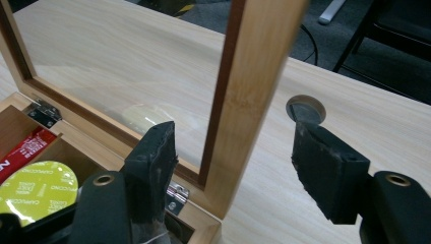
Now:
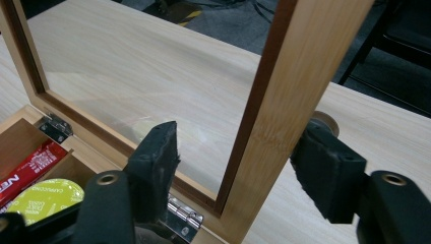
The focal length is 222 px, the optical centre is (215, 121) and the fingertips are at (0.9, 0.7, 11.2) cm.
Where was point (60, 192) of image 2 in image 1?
[50, 173]
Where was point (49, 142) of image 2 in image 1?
[39, 130]
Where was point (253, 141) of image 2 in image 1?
[227, 107]
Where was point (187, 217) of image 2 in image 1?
[174, 192]
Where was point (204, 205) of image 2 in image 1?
[189, 179]
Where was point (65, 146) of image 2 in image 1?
[54, 131]
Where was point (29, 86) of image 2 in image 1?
[17, 74]
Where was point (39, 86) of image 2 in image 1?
[26, 73]
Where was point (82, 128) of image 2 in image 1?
[72, 113]
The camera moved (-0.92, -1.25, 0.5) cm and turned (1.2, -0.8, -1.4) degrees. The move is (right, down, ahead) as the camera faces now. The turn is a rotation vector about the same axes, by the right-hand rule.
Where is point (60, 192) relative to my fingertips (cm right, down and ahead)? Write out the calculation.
In image 1: (50, 173)
Lens distortion: small
Without the rotation = (50, 173) rotated by (-1.2, 0.8, 1.4) degrees = (53, 173)
Parallax in y = 173 - 192 = -19 px
Pixels from centre = 173 - 121 = 52 px
Depth = (focal length * move down - pixels from centre * move ahead) / parallax = (222 * (-1.25) - 52 * 0.5) / (-19) = (-277.5 - 26) / (-19) = -303.5 / (-19) = 16.0 cm
Right of the camera ≈ -11.3 cm
Down from the camera ≈ 5.2 cm
From the fingertips = (right, down, depth) - fingertips = (-11.3, 5.2, 16.0) - (0.9, 0.7, 11.2) = (-12.2, 4.5, 4.8) cm
Would closing now pinch that exact spot? no
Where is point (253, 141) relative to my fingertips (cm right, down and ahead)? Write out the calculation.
In image 1: (227, 107)
Lens distortion: small
Without the rotation = (227, 107) rotated by (-1.2, 0.8, 1.4) degrees = (230, 112)
Parallax in y = 112 - 141 = -29 px
Pixels from centre = 112 - 121 = -9 px
Depth = (focal length * move down - pixels from centre * move ahead) / parallax = (222 * (-1.25) - (-9) * 0.5) / (-29) = (-277.5 - (-4.5)) / (-29) = -273 / (-29) = 9.4 cm
Right of the camera = (x - centre x) * depth / focal length = (253 - 215) * 9.4 / 222 = 1.6 cm
Down from the camera = (y - centre y) * depth / focal length = (141 - 121) * 9.4 / 222 = 0.8 cm
From the fingertips = (right, down, depth) - fingertips = (1.6, 0.8, 9.4) - (0.9, 0.7, 11.2) = (0.7, 0.1, -1.8) cm
Would closing now pinch that exact spot? yes
